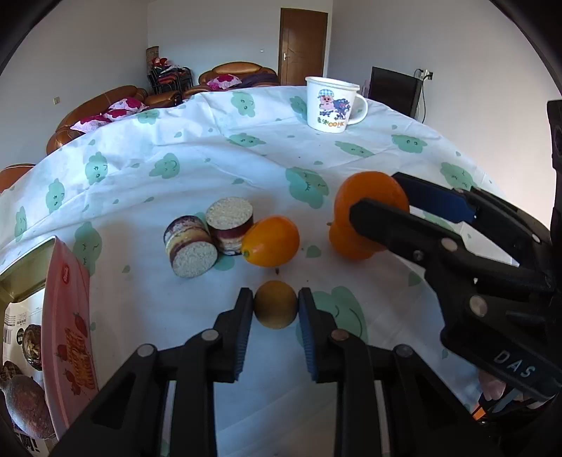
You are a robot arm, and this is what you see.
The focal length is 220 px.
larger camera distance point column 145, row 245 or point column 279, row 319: Point column 145, row 245
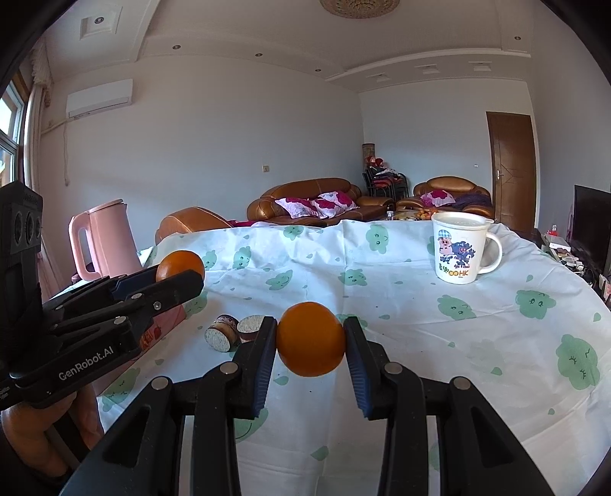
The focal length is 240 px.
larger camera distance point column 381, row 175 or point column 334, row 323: Point column 381, row 175
